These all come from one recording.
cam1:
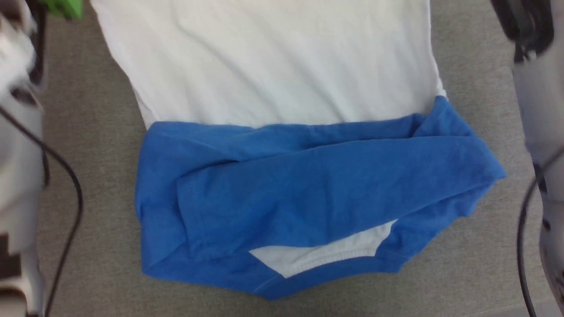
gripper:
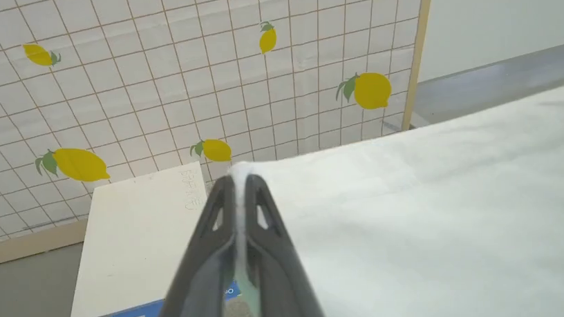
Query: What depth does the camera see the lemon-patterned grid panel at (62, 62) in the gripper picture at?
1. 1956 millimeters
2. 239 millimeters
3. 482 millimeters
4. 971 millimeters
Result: 3
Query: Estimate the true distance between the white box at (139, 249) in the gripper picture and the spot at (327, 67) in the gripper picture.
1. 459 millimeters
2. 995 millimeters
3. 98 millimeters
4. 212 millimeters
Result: 1
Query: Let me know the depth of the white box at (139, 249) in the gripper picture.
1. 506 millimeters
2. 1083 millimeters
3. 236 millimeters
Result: 1
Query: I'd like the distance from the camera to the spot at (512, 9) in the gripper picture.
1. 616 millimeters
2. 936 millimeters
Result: 2
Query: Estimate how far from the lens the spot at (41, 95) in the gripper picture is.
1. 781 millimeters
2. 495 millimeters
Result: 2
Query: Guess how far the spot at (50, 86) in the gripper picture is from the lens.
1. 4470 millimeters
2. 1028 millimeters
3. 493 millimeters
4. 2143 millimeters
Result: 3
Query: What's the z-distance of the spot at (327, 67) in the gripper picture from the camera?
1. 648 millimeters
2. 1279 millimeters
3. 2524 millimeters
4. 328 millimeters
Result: 1
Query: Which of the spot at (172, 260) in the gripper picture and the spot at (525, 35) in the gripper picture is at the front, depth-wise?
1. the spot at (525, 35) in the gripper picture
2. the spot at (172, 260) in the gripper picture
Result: 2
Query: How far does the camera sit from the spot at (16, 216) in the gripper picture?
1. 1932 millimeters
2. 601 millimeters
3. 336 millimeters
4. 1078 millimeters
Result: 2
